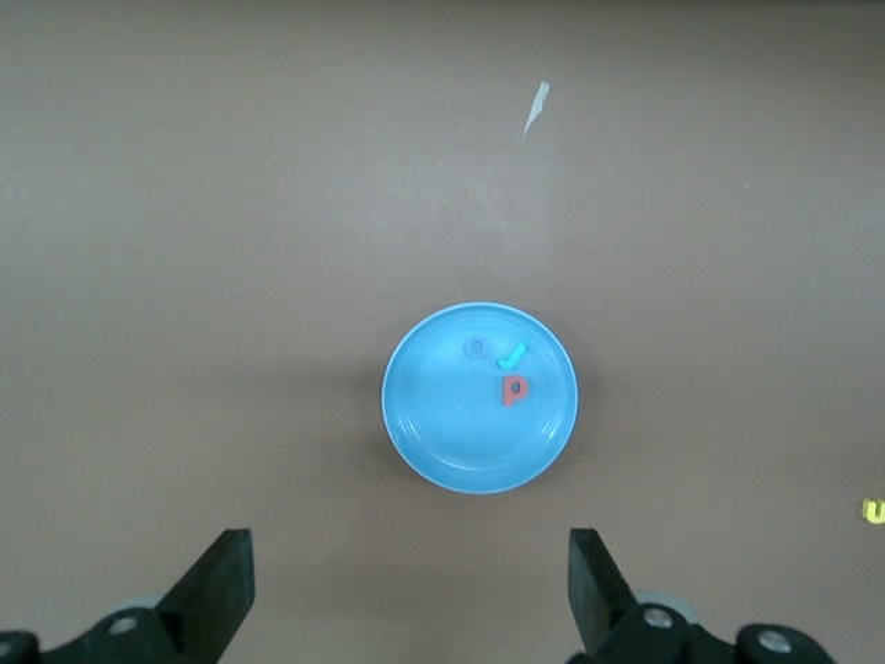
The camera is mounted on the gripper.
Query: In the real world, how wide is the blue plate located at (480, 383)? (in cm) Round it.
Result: roughly 20cm
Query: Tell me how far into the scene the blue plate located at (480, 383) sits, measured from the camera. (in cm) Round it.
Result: roughly 56cm
